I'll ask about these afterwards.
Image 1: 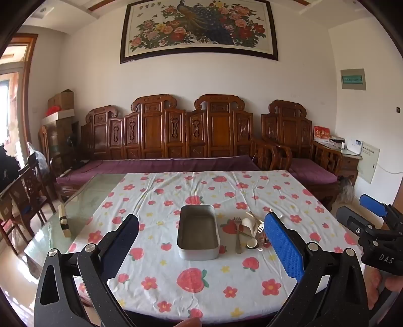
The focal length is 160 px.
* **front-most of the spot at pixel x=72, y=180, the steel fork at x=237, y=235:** The steel fork at x=237, y=235
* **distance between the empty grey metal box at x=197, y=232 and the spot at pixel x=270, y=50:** 1910 millimeters
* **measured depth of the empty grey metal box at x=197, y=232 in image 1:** 505 millimeters
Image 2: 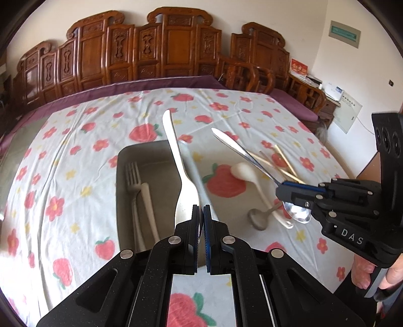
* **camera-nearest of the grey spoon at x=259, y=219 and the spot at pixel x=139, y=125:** The grey spoon at x=259, y=219
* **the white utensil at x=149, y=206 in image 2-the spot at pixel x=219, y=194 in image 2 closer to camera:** The white utensil at x=149, y=206 in image 2
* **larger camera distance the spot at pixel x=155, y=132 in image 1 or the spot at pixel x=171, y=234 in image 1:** The spot at pixel x=155, y=132 in image 1
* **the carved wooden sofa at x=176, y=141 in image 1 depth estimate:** 1552 millimeters
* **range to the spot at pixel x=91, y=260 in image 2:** 158 millimeters
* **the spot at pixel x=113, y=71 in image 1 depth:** 1332 millimeters
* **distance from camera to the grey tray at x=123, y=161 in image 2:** 242 millimeters
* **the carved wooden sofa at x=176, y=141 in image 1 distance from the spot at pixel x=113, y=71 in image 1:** 1201 millimeters
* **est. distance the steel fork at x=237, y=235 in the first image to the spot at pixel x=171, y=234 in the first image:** 227 millimeters
